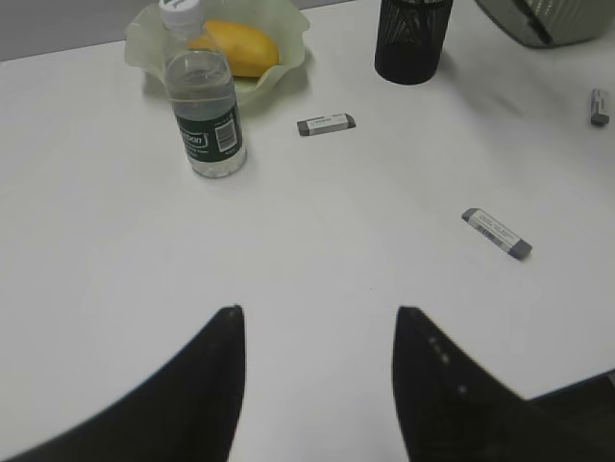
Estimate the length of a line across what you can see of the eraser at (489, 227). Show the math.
Real size: about 6.6 cm
Endpoints: (466, 210), (528, 256)
Size in pixels = sqrt((528 - 466)^2 + (256 - 210)^2) = 77 px
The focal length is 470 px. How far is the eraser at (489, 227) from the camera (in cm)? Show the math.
Distance = focal length * real size / size in pixels = 470 * 6.6 / 77 = 40.3 cm
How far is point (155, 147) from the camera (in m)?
0.512
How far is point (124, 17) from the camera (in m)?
0.619
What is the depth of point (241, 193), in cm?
47.1
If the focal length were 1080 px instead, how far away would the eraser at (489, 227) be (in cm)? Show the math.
Distance = focal length * real size / size in pixels = 1080 * 6.6 / 77 = 92.6 cm
